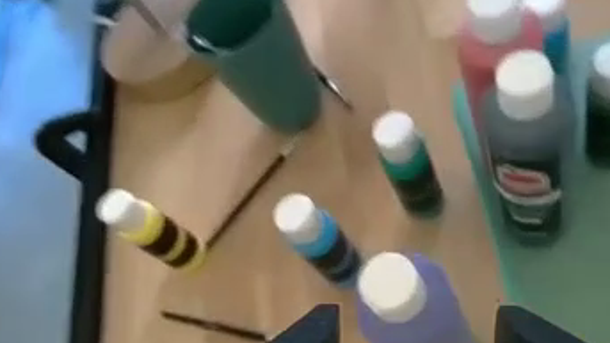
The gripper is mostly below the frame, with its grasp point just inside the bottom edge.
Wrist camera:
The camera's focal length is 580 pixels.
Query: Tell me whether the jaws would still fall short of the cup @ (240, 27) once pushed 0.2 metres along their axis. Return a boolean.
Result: true
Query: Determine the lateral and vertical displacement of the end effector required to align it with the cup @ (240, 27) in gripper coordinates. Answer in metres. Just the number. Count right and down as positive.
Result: -0.111, -0.051
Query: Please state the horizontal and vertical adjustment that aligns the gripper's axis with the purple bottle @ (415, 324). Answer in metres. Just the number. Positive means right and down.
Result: 0.013, 0.074
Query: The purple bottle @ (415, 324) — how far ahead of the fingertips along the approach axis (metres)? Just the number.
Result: 0.135
